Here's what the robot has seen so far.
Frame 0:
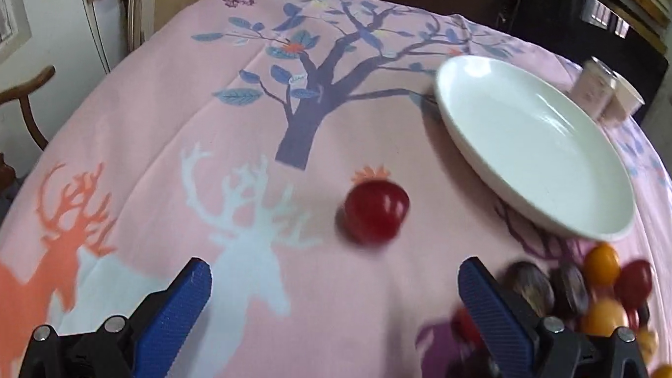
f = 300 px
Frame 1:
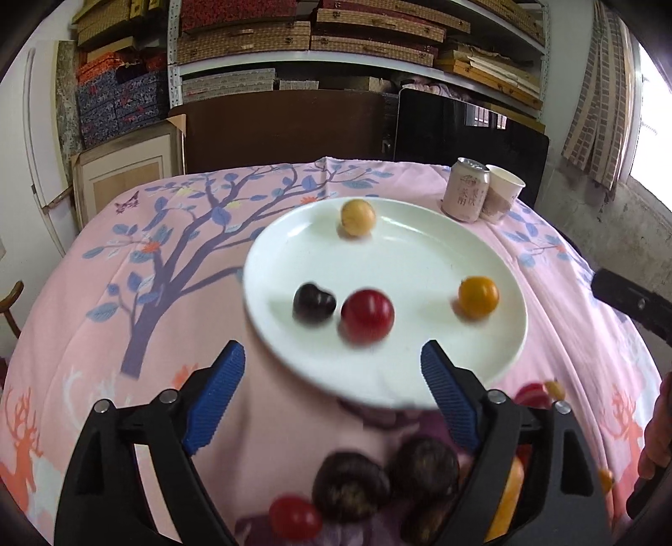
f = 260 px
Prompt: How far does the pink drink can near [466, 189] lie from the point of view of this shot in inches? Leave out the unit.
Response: 12.9

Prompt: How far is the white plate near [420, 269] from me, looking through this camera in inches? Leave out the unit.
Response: 10.2

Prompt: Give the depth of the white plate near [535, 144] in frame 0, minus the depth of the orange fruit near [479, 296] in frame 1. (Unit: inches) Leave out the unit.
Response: 2.9

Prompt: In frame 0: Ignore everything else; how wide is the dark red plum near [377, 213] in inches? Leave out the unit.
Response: 1.4

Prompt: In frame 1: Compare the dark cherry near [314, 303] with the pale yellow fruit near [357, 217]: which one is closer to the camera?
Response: dark cherry

